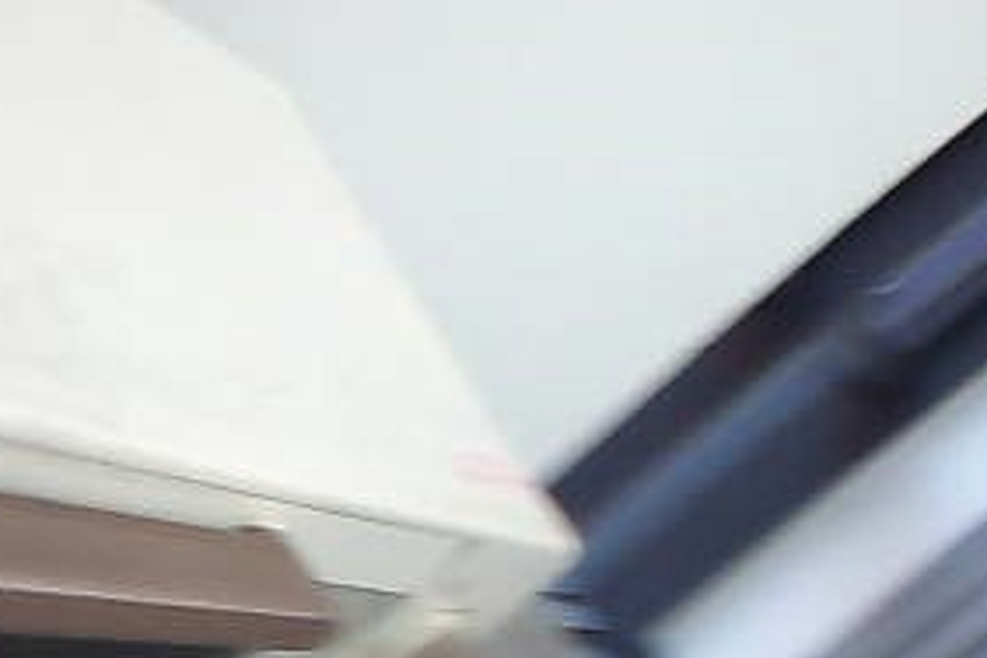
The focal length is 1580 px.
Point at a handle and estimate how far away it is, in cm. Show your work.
Pixel: (22, 554)
Edges: (18, 636), (43, 502)
Size in the image = sqrt((43 - 18)^2 + (636 - 502)^2) = 136 px
Physical size: about 2.5 cm
Distance = focal length * physical size / size in the image = 1580 * 2.5 / 136 = 29.0 cm
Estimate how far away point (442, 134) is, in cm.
114.5
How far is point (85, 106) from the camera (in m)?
0.391
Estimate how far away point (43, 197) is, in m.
0.335
